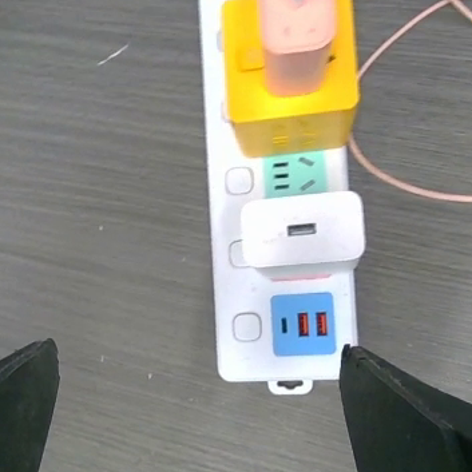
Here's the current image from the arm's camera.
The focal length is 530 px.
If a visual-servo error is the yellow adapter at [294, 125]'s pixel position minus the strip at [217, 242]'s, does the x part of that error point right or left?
Right

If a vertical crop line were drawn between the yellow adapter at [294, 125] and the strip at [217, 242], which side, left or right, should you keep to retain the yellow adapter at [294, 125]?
Right

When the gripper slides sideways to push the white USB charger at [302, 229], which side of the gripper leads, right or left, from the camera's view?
Right

